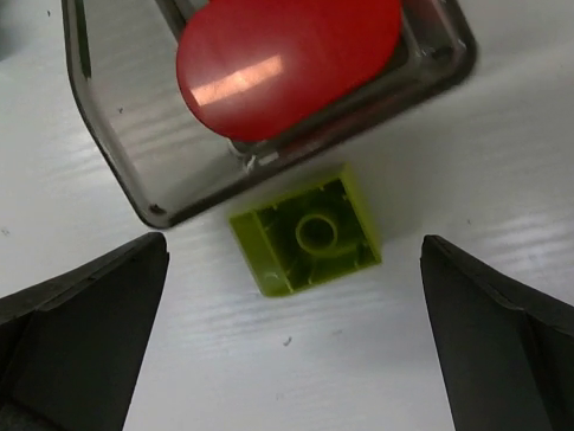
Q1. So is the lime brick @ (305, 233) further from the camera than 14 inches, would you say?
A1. No

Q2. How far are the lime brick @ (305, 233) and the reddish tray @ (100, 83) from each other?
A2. 3.6 inches

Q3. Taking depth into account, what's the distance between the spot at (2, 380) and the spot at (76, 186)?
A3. 4.5 inches

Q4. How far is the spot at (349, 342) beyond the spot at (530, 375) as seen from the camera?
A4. 4.0 inches

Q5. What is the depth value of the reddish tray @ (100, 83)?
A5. 6.5 inches

